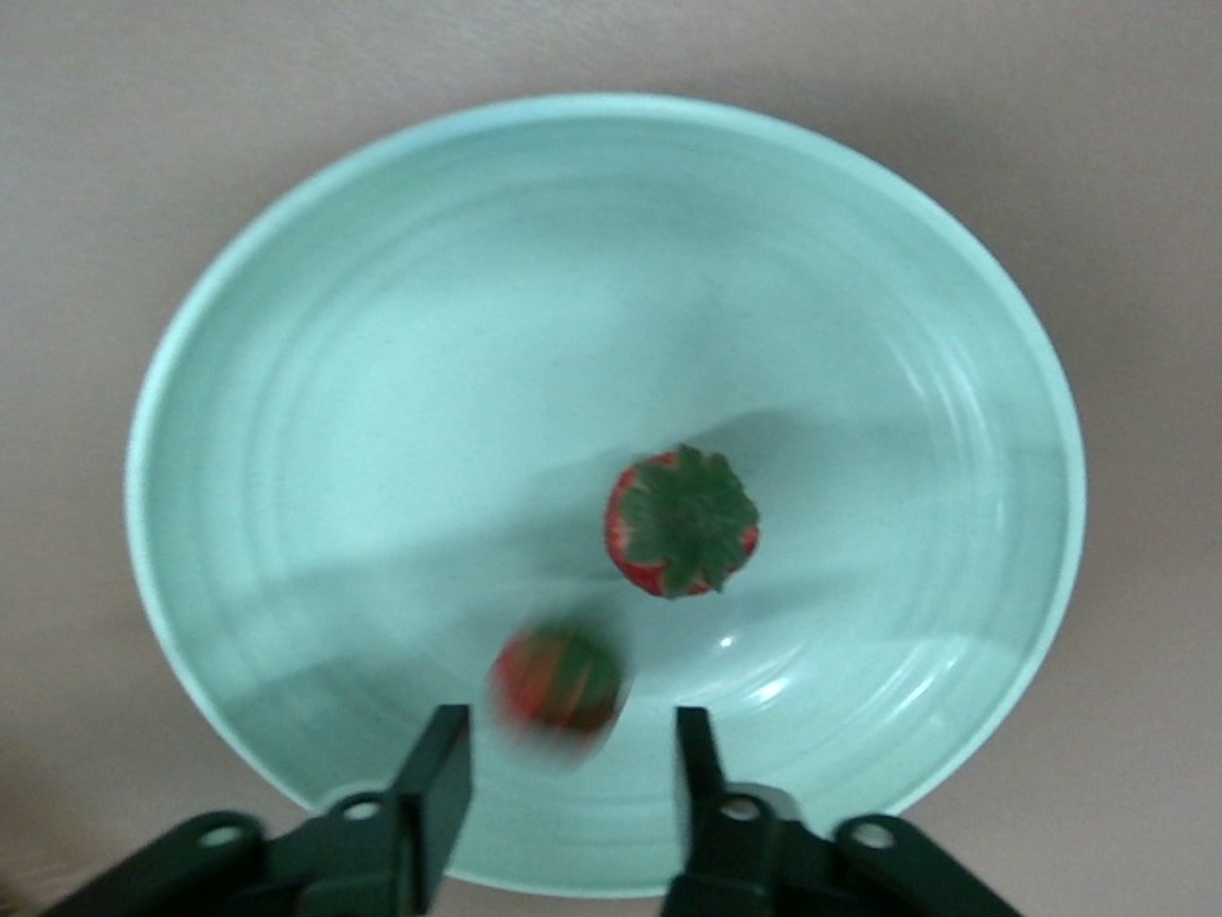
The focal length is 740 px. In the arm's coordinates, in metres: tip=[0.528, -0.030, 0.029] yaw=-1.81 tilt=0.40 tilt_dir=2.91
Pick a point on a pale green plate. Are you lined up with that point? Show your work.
Pale green plate: pixel (361, 381)
Where the gripper would land: (571, 722)
Gap right in the picture ≈ -0.041 m
Gap up in the picture ≈ 0.075 m
Picture right, in the arm's axes = (cos(yaw), sin(yaw)) = (cos(-1.81), sin(-1.81)) = (-0.237, -0.972)
Picture up, in the arm's axes = (-sin(yaw), cos(yaw)) = (0.972, -0.237)
Move = gap right × picture right + gap up × picture up = -0.041 × (-0.237, -0.972) + 0.075 × (0.972, -0.237) = (0.083, 0.022) m
New position = tip + move = (0.528, -0.030) + (0.083, 0.022) = (0.611, -0.008) m
Length of the move = √(0.083² + 0.022²) = 0.086 m
Lined up (within 0.02 m)? 0.086 ≥ 0.02, so no
